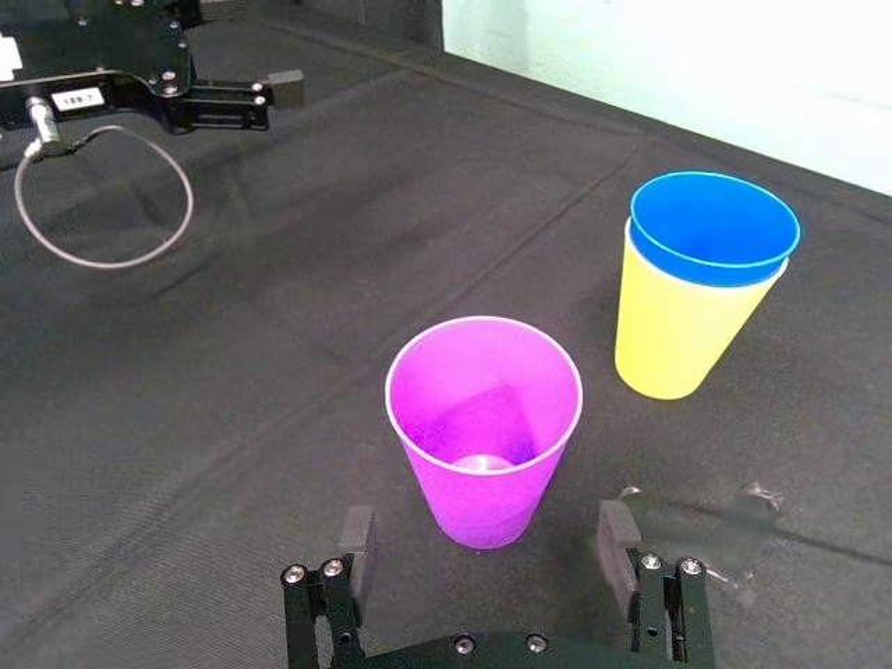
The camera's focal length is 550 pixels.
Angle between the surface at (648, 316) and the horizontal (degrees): 82 deg
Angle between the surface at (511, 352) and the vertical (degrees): 5 deg
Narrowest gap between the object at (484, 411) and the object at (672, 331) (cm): 6 centimetres
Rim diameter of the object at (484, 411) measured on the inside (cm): 6 centimetres
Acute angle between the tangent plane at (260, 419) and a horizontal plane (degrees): 0 deg
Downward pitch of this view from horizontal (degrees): 47 deg
